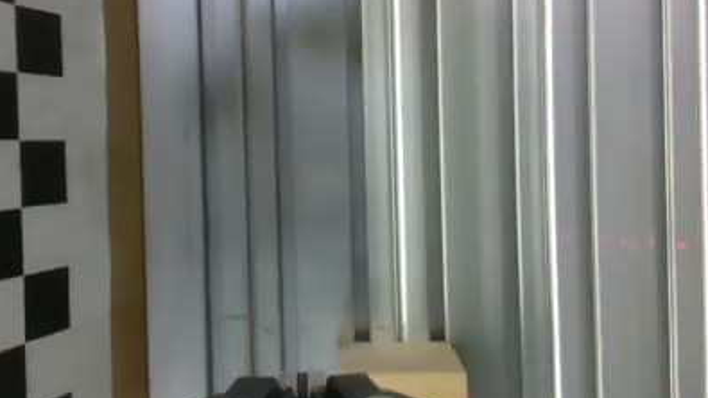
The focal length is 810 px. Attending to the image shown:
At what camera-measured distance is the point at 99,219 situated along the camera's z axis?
396 millimetres

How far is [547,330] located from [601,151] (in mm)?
99

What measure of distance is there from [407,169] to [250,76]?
3.85 inches

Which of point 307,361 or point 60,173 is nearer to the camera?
point 60,173

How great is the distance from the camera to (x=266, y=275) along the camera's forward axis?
0.435 metres

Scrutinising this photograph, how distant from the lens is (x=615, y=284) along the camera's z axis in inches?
17.23

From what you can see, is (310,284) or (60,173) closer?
(60,173)

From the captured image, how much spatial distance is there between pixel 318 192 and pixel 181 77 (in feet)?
0.311

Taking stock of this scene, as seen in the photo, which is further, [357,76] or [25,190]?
[357,76]

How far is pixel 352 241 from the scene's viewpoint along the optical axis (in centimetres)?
43.4

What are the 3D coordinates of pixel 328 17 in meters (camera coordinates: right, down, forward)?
(-0.013, -0.097, 0.426)

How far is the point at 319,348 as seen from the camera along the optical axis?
0.438 m

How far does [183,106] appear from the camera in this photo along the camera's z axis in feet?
1.397

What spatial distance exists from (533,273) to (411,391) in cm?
10.5

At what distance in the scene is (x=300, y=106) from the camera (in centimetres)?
42.9

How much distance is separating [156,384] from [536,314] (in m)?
0.206

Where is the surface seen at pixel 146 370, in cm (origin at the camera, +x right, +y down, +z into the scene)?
(-11.2, 9.2, 43.5)

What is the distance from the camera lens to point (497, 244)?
435mm

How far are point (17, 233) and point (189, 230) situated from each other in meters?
0.104

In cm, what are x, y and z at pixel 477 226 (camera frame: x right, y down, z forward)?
(6.6, 1.5, 43.5)

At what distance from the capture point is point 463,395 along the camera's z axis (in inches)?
14.82
